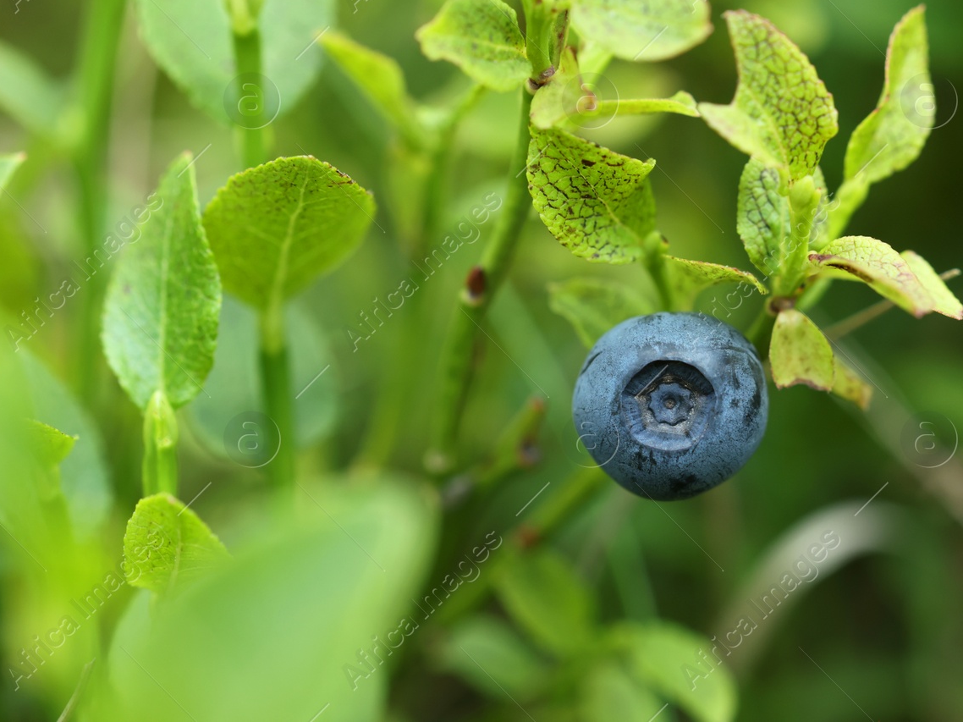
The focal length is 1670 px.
The distance from the camera to the green leaf at pixel [164, 299] comes out to 7.9 centimeters.
The leaf with brown spots at pixel [773, 99] is at a depth of 7.5 centimeters.
Between pixel [301, 43] and pixel [703, 363], the one more in the foreground is pixel [703, 363].
